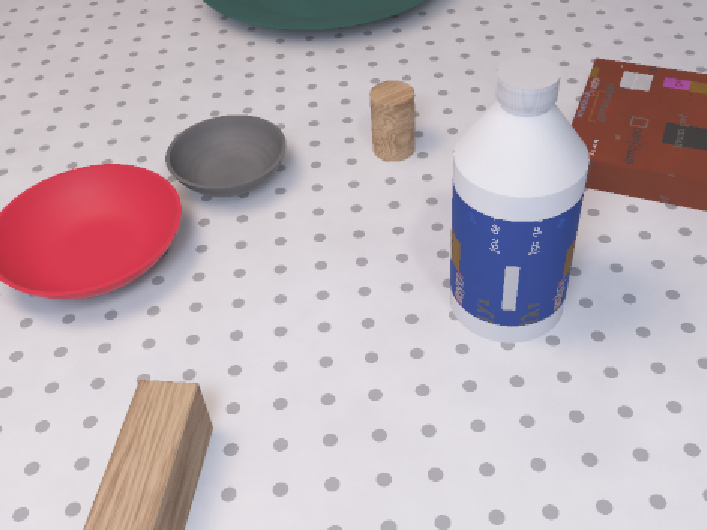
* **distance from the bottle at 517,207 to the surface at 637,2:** 44.6 centimetres.
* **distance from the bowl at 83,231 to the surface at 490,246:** 29.4 centimetres.
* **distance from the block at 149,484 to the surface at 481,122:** 23.8 centimetres.
